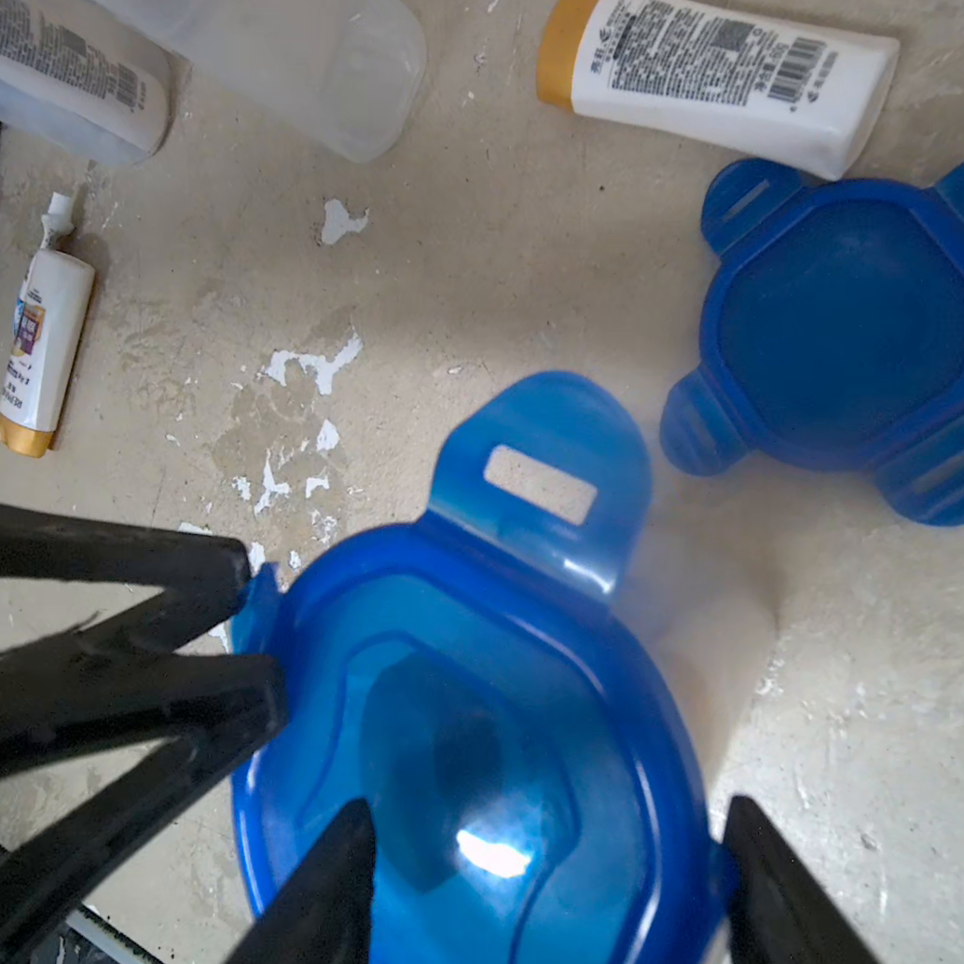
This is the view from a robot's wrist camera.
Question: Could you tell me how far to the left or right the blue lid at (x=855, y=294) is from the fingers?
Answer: Right by 96 millimeters

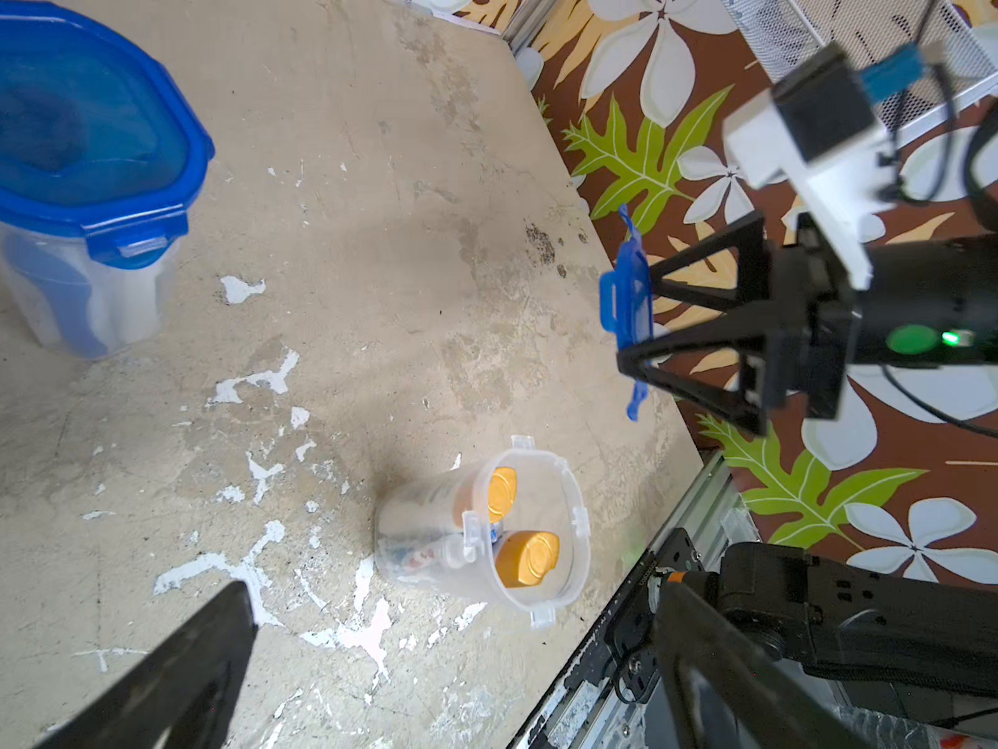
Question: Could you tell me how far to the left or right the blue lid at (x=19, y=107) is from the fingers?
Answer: Left by 142 millimeters

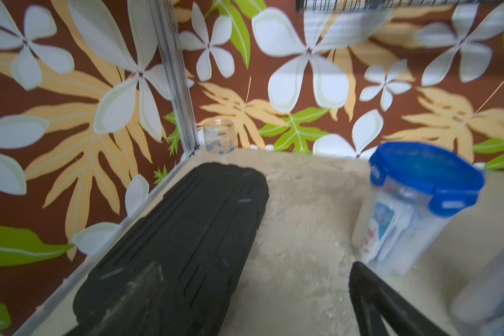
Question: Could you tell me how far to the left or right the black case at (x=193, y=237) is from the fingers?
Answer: Left by 71 millimeters

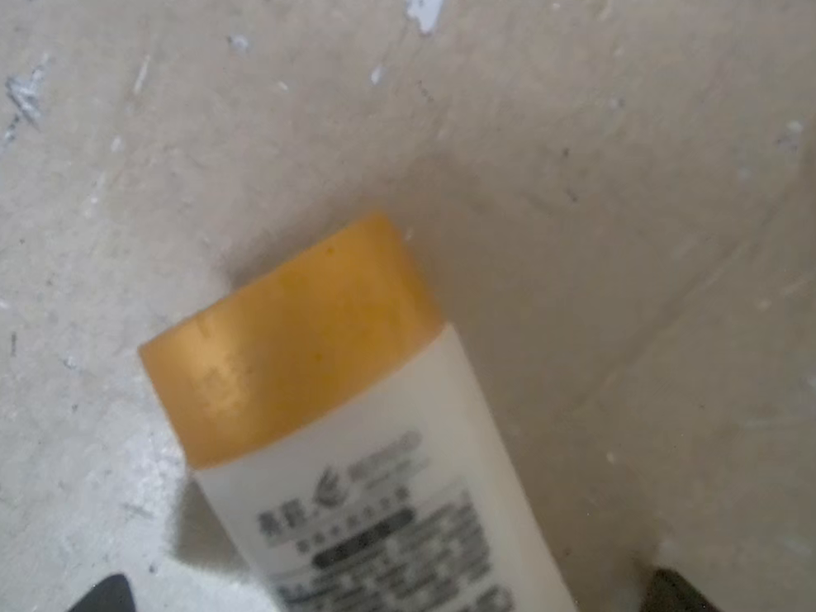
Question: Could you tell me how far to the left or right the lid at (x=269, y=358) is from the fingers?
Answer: Left by 15 millimeters

